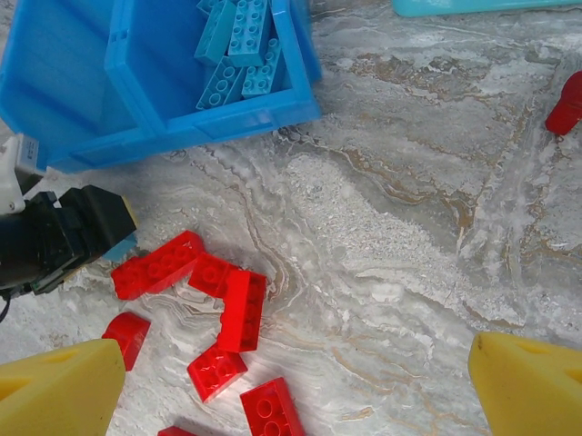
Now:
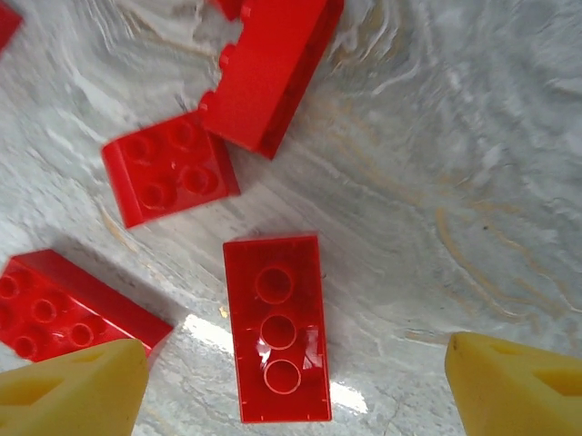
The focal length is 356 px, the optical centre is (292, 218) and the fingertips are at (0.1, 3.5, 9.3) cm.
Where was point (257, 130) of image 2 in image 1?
[238, 344]
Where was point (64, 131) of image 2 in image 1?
[171, 365]
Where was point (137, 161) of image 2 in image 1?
[201, 369]
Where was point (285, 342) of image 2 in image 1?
out of view
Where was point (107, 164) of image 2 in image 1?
[190, 375]
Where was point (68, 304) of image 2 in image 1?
out of view
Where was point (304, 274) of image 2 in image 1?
[275, 399]
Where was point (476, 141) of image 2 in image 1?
[337, 311]
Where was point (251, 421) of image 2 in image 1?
out of view
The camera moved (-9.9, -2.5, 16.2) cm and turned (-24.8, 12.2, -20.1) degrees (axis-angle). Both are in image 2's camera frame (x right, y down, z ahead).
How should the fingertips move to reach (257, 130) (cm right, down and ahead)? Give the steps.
In image 1: (238, 344)
Lens distortion: small
With the camera's turn undone = (238, 344) rotated by (24.8, -12.2, 20.1) degrees = (147, 150)
Disparity in x = 147 − 257 = -110 px
Pixels from centre = 147 − 292 = -145 px
Depth = (focal length × move right − pixels from centre × move ahead) ÷ disparity = (356 × (-9.9) − (-145) × 16.2) ÷ (-110) = (-3524.4 − (-2349)) ÷ (-110) = -1175.4 ÷ (-110) = 10.7 cm
Right of the camera = (x − centre x) × depth ÷ focal length = (257 − 292) × 10.7 ÷ 356 = -1.1 cm
Down from the camera = (y − centre y) × depth ÷ focal length = (130 − 218) × 10.7 ÷ 356 = -2.6 cm
From the fingertips = (right, down, depth) − fingertips = (-1.1, -2.6, 10.7) − (0.1, 3.5, 9.3) = (-1.2, -6.1, 1.4) cm
If I closed now, would that point be between the fingertips? no
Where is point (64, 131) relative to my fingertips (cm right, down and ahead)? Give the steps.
In image 1: (171, 365)
Lens distortion: small, but the shift is too small to rely on once the turn is undone
Estimated depth ≈ 14.4 cm
Right of the camera = (x − centre x) × depth ÷ focal length = (64 − 292) × 14.4 ÷ 356 = -9.2 cm
Down from the camera = (y − centre y) × depth ÷ focal length = (131 − 218) × 14.4 ÷ 356 = -3.5 cm
From the fingertips = (right, down, depth) − fingertips = (-9.2, -3.5, 14.4) − (0.1, 3.5, 9.3) = (-9.3, -7.0, 5.1) cm
If I closed now, would that point be between the fingertips? no
